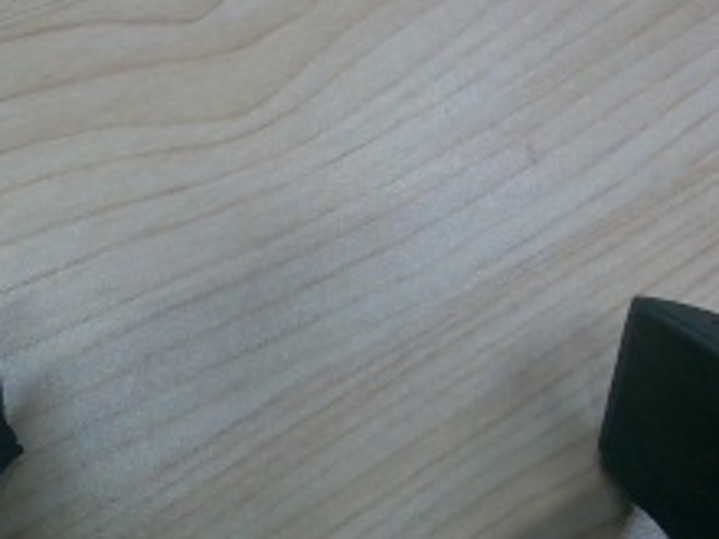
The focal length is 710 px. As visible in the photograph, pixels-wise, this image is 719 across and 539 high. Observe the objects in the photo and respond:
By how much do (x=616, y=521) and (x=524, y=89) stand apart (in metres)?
0.076

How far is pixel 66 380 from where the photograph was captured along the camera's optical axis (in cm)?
9.8

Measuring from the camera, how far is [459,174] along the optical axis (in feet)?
0.415

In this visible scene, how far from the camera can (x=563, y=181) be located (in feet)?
0.423

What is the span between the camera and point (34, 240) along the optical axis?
10.8 cm

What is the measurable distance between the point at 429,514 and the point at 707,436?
3.7 cm

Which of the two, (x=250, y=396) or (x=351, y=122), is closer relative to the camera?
(x=250, y=396)

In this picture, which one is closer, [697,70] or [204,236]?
[204,236]

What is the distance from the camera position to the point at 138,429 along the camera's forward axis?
0.097 m

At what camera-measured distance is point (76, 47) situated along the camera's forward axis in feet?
0.423

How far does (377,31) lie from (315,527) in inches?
3.66

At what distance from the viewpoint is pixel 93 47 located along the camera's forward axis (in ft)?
0.425

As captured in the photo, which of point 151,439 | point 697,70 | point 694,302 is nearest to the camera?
point 151,439

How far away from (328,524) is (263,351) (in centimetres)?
2.7

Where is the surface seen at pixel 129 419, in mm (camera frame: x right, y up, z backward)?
(-33, -22, -97)

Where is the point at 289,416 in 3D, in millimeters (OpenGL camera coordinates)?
(-10, -21, -101)

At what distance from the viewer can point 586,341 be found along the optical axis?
114mm

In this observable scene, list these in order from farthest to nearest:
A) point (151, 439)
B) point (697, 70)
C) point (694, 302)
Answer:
point (697, 70)
point (694, 302)
point (151, 439)

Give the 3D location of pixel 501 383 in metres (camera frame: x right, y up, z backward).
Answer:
(0.020, -0.017, -0.109)

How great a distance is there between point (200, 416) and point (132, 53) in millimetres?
72

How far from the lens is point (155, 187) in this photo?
11.6 cm

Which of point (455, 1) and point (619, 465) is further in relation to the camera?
point (455, 1)
